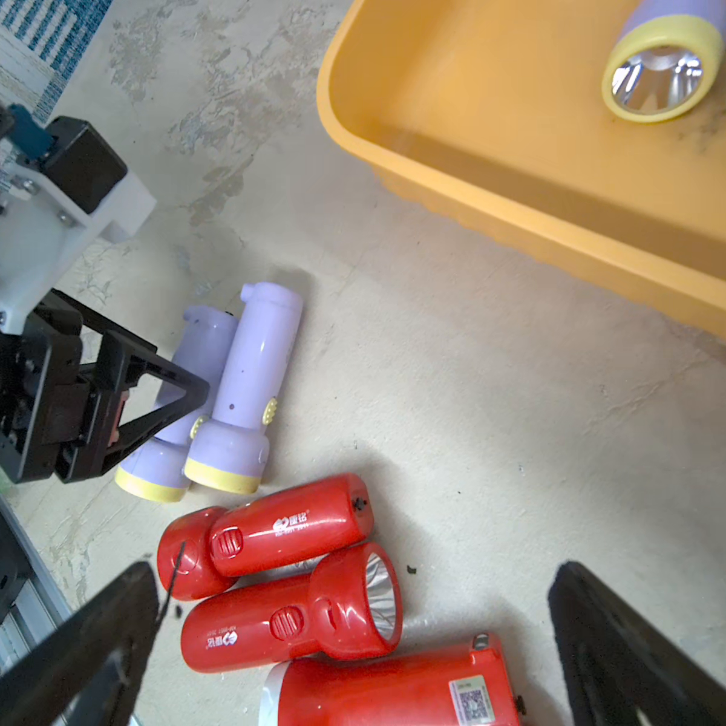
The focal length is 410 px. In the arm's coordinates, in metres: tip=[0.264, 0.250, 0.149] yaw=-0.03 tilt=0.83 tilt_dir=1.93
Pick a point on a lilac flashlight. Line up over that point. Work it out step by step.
Lilac flashlight: pixel (232, 444)
Spot straight below the gripper: (457, 536)
Offset right in the picture ~ -0.119 m
Offset up in the picture ~ 0.043 m
Picture right, in the arm's axes = (cos(yaw), sin(yaw)) = (cos(-0.03), sin(-0.03)) = (1.000, -0.030)
Picture up, in the arm's axes = (-sin(yaw), cos(yaw)) = (0.030, 1.000)
Move = offset right * picture right + offset up * picture up = -0.119 * (1.000, -0.030) + 0.043 * (0.030, 1.000) = (-0.118, 0.047) m
New position = tip + move = (0.264, 0.250) + (-0.118, 0.047) = (0.146, 0.297) m
Distance to move = sqrt((-0.118)**2 + 0.047**2) = 0.127 m
Lined up before the move (within 0.02 m)? 0.127 >= 0.02, so no
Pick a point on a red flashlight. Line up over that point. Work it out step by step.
Red flashlight: pixel (333, 611)
Spot straight below the gripper: (457, 536)
Offset right in the picture ~ -0.052 m
Offset up in the picture ~ -0.030 m
Picture right, in the arm's axes = (cos(yaw), sin(yaw)) = (cos(-0.03), sin(-0.03)) = (1.000, -0.030)
Picture up, in the arm's axes = (-sin(yaw), cos(yaw)) = (0.030, 1.000)
Move = offset right * picture right + offset up * picture up = -0.052 * (1.000, -0.030) + (-0.030) * (0.030, 1.000) = (-0.053, -0.028) m
New position = tip + move = (0.264, 0.250) + (-0.053, -0.028) = (0.211, 0.222) m
Distance to move = sqrt((-0.053)**2 + (-0.028)**2) = 0.060 m
Lined up before the move (within 0.02 m)? 0.060 >= 0.02, so no
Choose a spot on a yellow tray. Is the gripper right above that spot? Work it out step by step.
Yellow tray: pixel (457, 86)
Spot straight below the gripper: (457, 536)
Offset right in the picture ~ 0.018 m
Offset up in the picture ~ 0.260 m
Picture right, in the arm's axes = (cos(yaw), sin(yaw)) = (cos(-0.03), sin(-0.03)) = (1.000, -0.030)
Picture up, in the arm's axes = (-sin(yaw), cos(yaw)) = (0.030, 1.000)
Move = offset right * picture right + offset up * picture up = 0.018 * (1.000, -0.030) + 0.260 * (0.030, 1.000) = (0.026, 0.259) m
New position = tip + move = (0.264, 0.250) + (0.026, 0.259) = (0.290, 0.509) m
Distance to move = sqrt(0.026**2 + 0.259**2) = 0.260 m
Lined up (within 0.02 m)? 0.260 >= 0.02, so no
